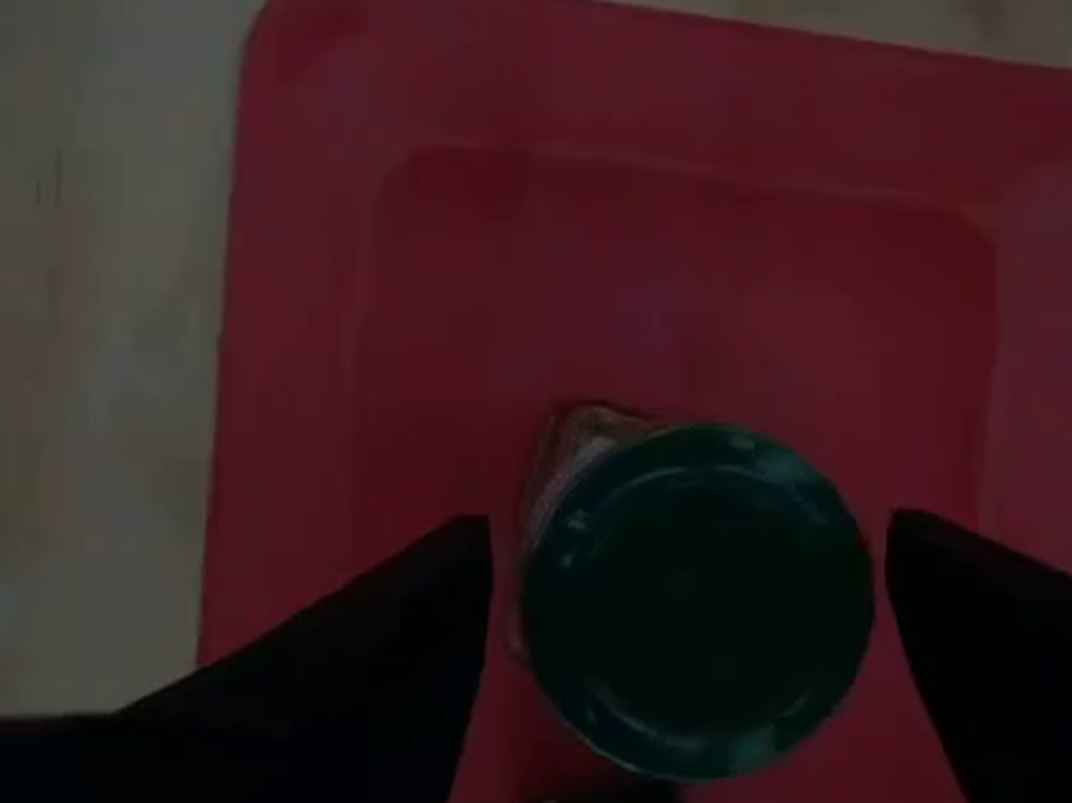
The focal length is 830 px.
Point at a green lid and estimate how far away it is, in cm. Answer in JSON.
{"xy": [699, 565], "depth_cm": 9.8}
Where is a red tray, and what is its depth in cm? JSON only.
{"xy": [880, 250], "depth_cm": 22.0}
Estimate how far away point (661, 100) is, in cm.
20.9
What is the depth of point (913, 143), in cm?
21.8
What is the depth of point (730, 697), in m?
0.098
